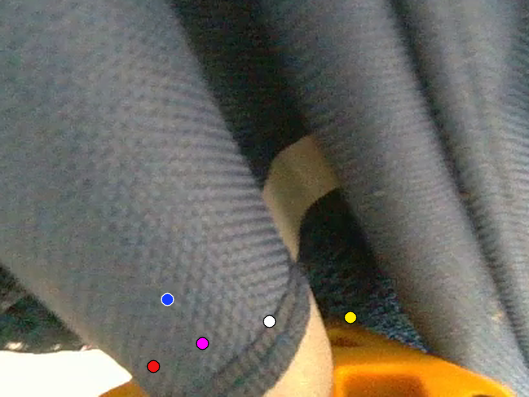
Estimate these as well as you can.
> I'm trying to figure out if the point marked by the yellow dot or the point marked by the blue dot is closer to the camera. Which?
the point marked by the blue dot
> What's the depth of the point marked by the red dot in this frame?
about 5.7 centimetres
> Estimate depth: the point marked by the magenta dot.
about 5.5 centimetres
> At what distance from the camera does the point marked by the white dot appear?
about 5.8 centimetres
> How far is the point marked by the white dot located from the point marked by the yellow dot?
about 3.9 centimetres
